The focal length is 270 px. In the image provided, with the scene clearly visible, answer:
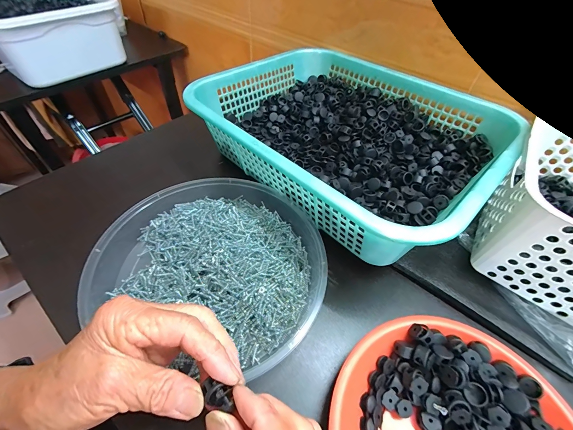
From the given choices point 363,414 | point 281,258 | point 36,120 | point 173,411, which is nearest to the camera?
point 173,411

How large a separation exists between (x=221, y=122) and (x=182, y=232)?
0.450 feet

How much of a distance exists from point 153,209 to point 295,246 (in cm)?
17.8

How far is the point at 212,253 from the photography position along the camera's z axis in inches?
11.35

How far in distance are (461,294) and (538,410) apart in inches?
4.12

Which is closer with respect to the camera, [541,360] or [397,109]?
[541,360]

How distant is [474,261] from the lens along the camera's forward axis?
0.298 meters

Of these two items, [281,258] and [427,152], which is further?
[427,152]

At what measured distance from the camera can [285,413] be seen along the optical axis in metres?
0.165

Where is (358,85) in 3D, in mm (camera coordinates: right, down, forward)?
(124, -222, 468)

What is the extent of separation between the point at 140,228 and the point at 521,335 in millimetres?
422

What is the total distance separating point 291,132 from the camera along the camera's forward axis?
443 mm

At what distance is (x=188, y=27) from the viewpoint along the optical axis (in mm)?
748

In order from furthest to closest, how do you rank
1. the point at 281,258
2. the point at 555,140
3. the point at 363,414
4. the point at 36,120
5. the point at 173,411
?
the point at 36,120, the point at 555,140, the point at 281,258, the point at 363,414, the point at 173,411

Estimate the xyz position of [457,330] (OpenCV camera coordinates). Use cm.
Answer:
(16.0, 10.8, 25.6)

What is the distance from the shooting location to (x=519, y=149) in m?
0.288

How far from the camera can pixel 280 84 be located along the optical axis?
0.493 metres

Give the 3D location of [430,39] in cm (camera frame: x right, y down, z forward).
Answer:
(20.9, -25.5, 39.8)

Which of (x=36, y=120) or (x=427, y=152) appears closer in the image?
(x=427, y=152)

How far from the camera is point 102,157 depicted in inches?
16.73

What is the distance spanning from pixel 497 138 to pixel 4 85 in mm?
1547

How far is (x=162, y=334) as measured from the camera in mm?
160

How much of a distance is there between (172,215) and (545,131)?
1.552 ft
